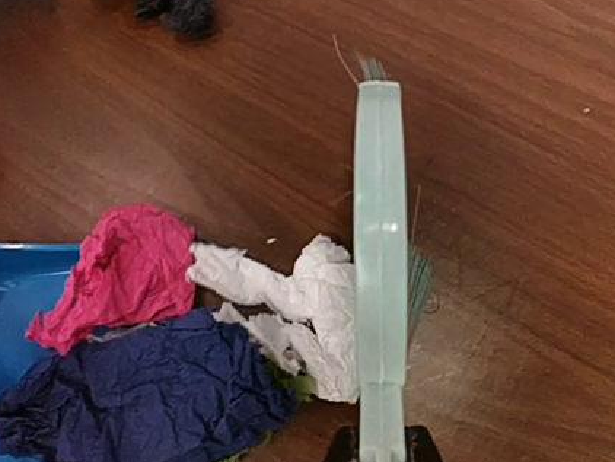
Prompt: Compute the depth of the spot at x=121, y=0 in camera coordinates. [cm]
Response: approximately 25.8 cm

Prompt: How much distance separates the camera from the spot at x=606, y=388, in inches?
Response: approximately 6.7 in

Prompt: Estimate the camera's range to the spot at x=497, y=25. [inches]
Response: approximately 9.0 in

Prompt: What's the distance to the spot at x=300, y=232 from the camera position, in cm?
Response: approximately 20.4 cm

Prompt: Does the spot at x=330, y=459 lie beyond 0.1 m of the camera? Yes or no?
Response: no

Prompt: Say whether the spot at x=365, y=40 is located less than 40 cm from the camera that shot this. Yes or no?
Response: yes

